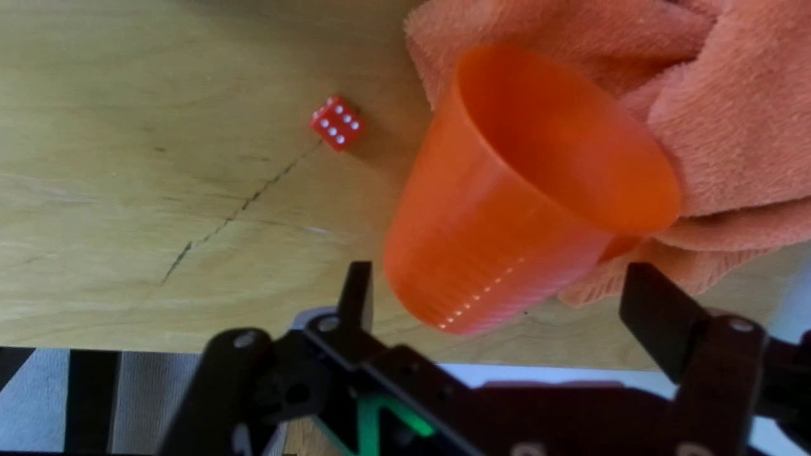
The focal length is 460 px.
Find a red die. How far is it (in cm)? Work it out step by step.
Location: (338, 123)
Edge pixels: (321, 106), (355, 141)
Span in pixels = √((355 - 321)² + (141 - 106)²) = 49 px
Physical span ≈ 1.7 cm
Depth = focal length × physical span / span in pixels = 460 × 1.7 / 49 = 16.0 cm
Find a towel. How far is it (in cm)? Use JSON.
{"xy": [741, 121], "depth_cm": 13.7}
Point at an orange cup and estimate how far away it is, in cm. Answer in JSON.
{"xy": [481, 215], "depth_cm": 12.3}
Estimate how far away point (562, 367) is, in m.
0.263
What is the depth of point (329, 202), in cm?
19.6
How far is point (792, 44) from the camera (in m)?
0.125
